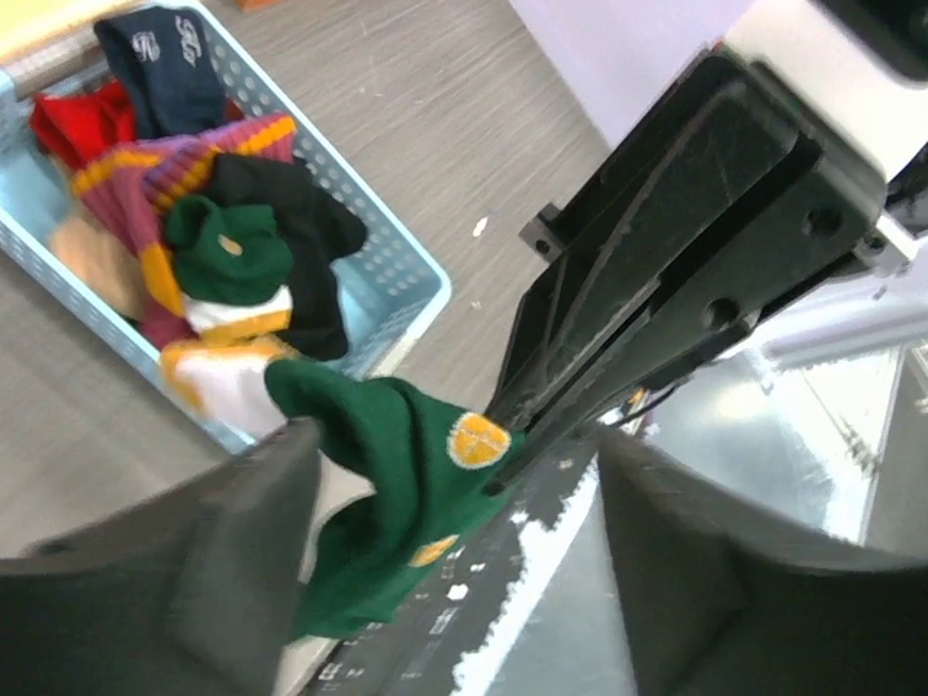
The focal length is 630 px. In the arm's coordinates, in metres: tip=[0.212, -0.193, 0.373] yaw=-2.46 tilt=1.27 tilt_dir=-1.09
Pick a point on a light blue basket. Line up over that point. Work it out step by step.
Light blue basket: at (65, 65)
Spot straight below the gripper: (425, 436)
Error right in the picture: about -0.118 m
Error up in the picture: about 0.266 m
Picture right, in the arm's axes = (cos(yaw), sin(yaw)) = (cos(-2.46), sin(-2.46)) = (-0.777, -0.630)
Picture up, in the arm's axes = (-sin(yaw), cos(yaw)) = (0.630, -0.777)
Move = error right * picture right + error up * picture up = -0.118 * (-0.777, -0.630) + 0.266 * (0.630, -0.777) = (0.259, -0.132) m
Target = tip + move = (0.212, -0.193) + (0.259, -0.132) = (0.471, -0.325) m
Length of the move = sqrt(0.259^2 + (-0.132)^2) = 0.291 m
Lined up before moving (within 0.02 m)? 0.291 >= 0.02, so no
